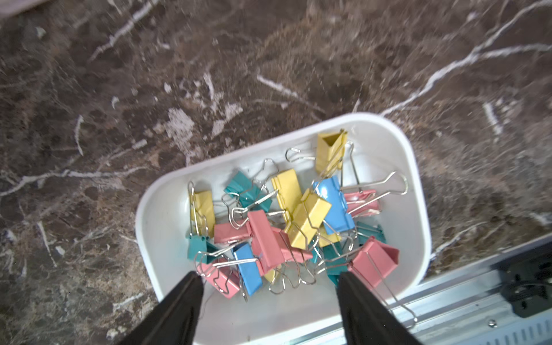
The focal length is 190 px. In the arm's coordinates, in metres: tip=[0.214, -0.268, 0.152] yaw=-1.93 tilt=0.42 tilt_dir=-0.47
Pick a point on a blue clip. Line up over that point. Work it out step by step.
Blue clip: at (338, 218)
Where the gripper would land: (265, 222)
Gap right in the image ≈ 0.071 m
Gap up in the image ≈ 0.003 m
Image right, in the arm's axes = (cos(yaw), sin(yaw)) = (cos(-1.93), sin(-1.93)) = (-0.352, -0.936)
Image up, in the arm's axes = (-sin(yaw), cos(yaw)) = (0.936, -0.352)
Move = gap right × image right + gap up × image up = 0.071 × (-0.352, -0.936) + 0.003 × (0.936, -0.352) = (-0.022, -0.068) m
New position = tip + move = (0.214, -0.268) + (-0.022, -0.068) = (0.192, -0.336) m
Length of the move = √((-0.022)² + (-0.068)²) = 0.071 m
Lined up to begin with (within 0.02 m)? 0.071 ≥ 0.02, so no
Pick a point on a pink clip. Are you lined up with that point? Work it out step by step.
Pink clip: at (384, 254)
Where the gripper would land: (265, 222)
Gap right in the image ≈ 0.103 m
Gap up in the image ≈ -0.020 m
Image right, in the arm's axes = (cos(yaw), sin(yaw)) = (cos(-1.93), sin(-1.93)) = (-0.352, -0.936)
Image up, in the arm's axes = (-sin(yaw), cos(yaw)) = (0.936, -0.352)
Move = gap right × image right + gap up × image up = 0.103 × (-0.352, -0.936) + (-0.020) × (0.936, -0.352) = (-0.055, -0.089) m
New position = tip + move = (0.214, -0.268) + (-0.055, -0.089) = (0.159, -0.357) m
Length of the move = √((-0.055)² + (-0.089)²) = 0.105 m
Lined up (within 0.02 m)? 0.105 ≥ 0.02, so no
